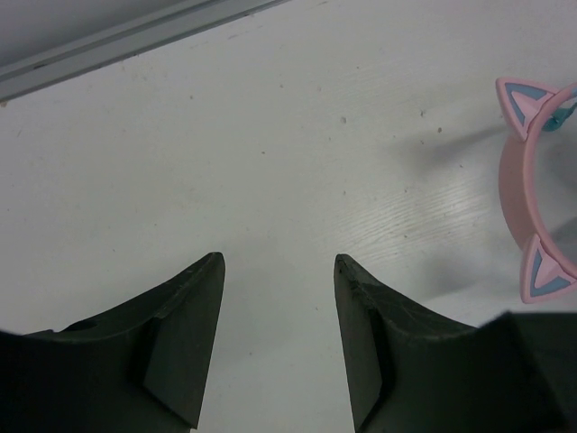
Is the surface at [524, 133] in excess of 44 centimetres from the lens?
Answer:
No
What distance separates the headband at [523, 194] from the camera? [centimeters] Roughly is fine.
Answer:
About 26 centimetres
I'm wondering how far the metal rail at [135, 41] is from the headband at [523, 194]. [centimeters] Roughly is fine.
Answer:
About 45 centimetres
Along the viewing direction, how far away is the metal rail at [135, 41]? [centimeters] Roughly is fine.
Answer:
About 43 centimetres
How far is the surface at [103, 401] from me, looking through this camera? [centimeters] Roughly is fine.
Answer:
About 6 centimetres
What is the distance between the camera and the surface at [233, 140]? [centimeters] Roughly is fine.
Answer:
About 40 centimetres
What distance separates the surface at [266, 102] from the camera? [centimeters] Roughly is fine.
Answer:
About 40 centimetres
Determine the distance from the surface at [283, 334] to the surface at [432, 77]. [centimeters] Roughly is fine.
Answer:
About 33 centimetres
